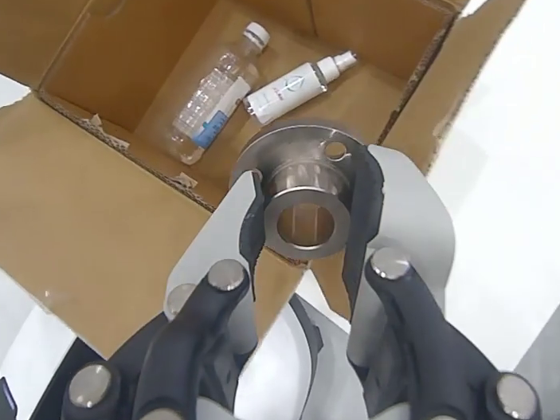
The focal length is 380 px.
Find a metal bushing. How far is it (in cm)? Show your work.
Pixel: (303, 161)
Endpoints: (283, 255), (302, 121)
Size in pixels = √((302 − 283)² + (255 − 121)²) = 135 px
True size ≈ 4.7 cm
Depth = focal length × true size ÷ size in pixels = 380 × 4.7 ÷ 135 = 13.2 cm
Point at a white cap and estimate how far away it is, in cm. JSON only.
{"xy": [252, 29], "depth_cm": 44.1}
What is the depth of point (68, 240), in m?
0.269
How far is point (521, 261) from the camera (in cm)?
41.2
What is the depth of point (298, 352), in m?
0.747
